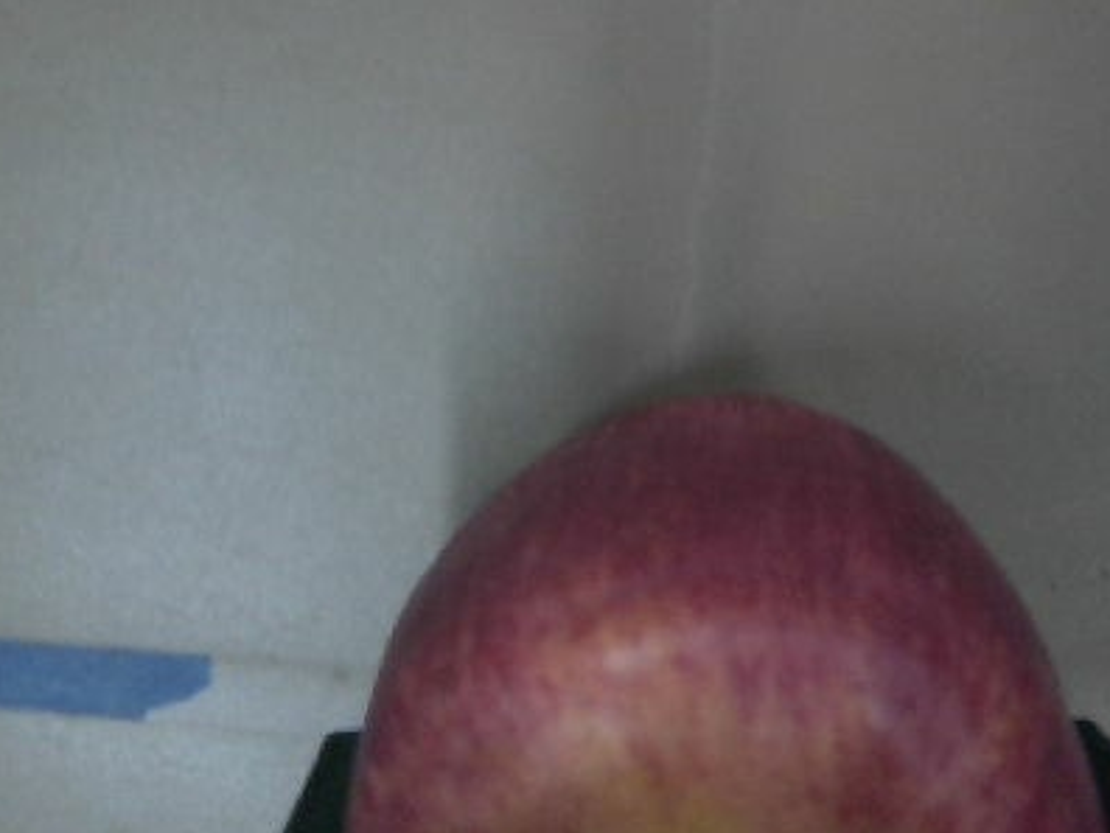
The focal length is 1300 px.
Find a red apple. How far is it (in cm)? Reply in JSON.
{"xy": [721, 713], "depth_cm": 12.0}
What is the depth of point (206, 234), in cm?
16.6
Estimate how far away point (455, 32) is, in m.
0.16
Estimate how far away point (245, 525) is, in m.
0.17
